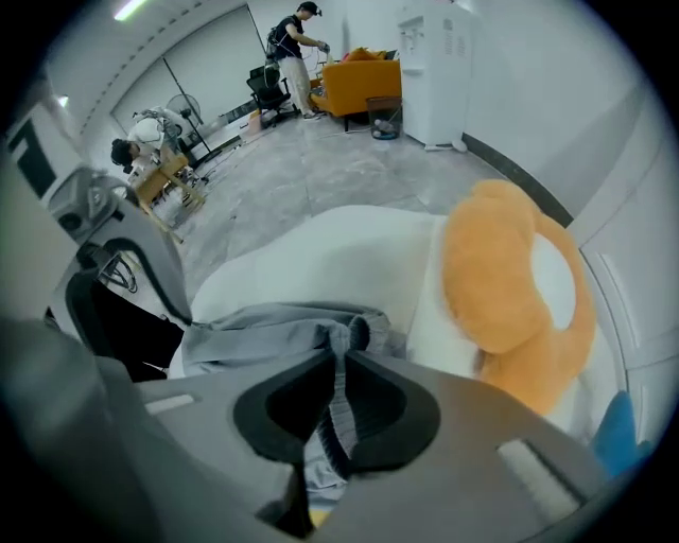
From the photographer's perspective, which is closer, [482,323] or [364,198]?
[482,323]

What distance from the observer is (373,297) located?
0.168 meters

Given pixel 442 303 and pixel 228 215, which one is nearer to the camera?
pixel 442 303

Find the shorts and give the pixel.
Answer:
[277, 329]

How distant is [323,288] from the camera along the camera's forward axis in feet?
0.570

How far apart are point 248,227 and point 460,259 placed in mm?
774

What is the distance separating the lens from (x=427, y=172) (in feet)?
2.046

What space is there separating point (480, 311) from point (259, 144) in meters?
2.224

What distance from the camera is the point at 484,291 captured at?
0.328ft

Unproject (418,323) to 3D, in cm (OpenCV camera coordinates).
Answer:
(8.6, 5.6, 15.8)

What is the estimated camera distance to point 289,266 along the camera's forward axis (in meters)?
0.192

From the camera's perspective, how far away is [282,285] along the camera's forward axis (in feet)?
0.591

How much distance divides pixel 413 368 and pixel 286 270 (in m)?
0.163

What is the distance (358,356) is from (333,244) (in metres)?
0.141

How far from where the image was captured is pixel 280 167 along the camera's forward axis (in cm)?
92.1

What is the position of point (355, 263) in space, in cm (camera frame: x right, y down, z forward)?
(2.0, -1.0, 18.2)

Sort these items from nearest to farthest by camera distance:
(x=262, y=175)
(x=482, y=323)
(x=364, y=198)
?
(x=482, y=323) → (x=364, y=198) → (x=262, y=175)

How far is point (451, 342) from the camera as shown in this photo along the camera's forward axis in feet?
0.463
